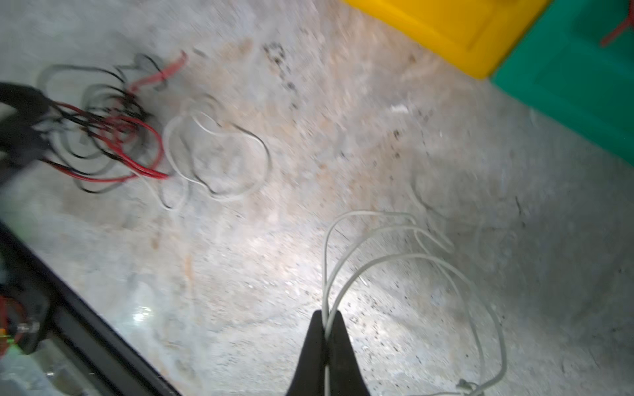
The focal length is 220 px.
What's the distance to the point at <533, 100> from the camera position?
11.1 centimetres from the camera.

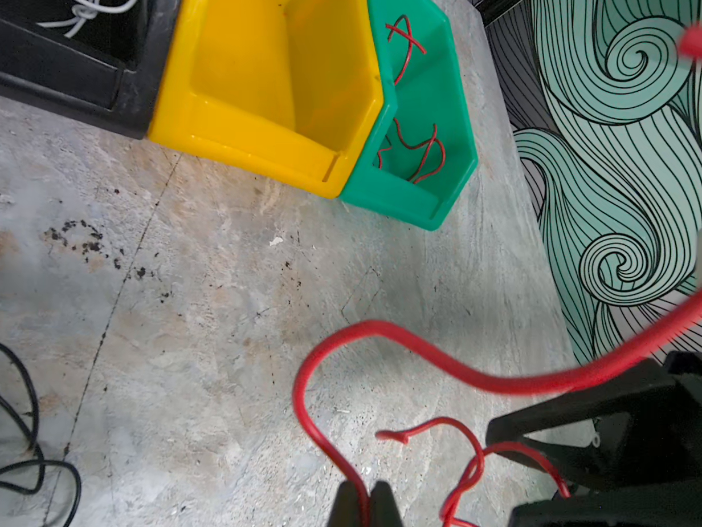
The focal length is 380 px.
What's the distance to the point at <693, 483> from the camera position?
12.2 centimetres from the camera.

